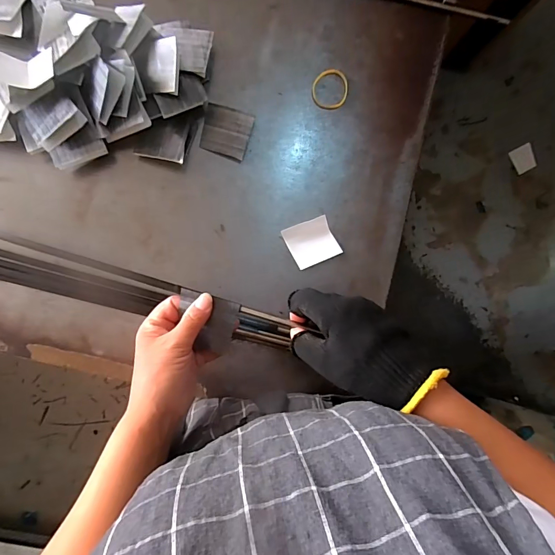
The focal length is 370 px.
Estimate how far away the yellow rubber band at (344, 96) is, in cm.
45.3
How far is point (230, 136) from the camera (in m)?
0.431
